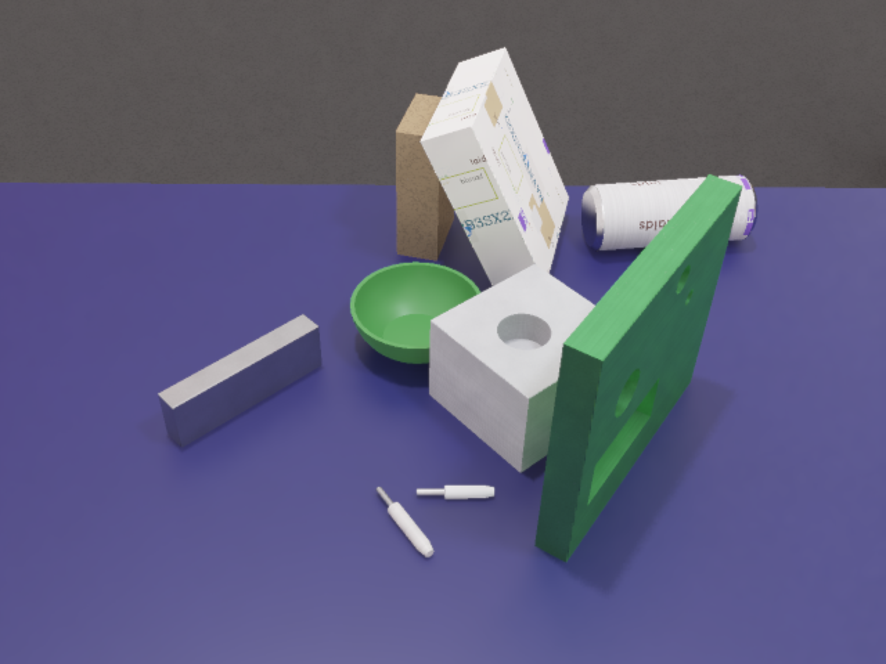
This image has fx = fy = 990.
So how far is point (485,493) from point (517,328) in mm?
113 mm
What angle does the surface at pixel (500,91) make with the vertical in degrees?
26°
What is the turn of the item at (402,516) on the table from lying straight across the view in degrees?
56°
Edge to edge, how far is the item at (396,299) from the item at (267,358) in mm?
25 mm
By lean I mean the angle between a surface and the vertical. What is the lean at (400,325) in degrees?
89°
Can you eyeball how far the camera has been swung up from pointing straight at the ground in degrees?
48°
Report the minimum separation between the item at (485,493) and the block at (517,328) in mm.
24 mm
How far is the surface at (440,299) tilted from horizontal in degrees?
51°
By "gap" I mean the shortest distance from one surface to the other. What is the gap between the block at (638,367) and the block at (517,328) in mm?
10 mm
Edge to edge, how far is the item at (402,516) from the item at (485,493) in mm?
14 mm
